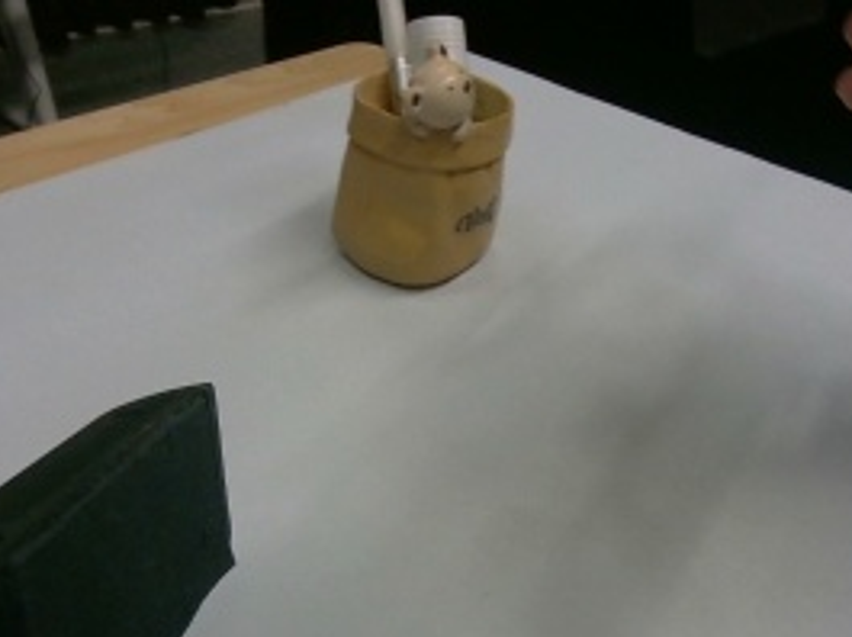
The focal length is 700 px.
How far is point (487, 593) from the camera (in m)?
0.217
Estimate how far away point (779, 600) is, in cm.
23.2
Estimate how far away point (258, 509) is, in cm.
22.7
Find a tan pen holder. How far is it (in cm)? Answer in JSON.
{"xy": [419, 194], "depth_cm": 30.0}
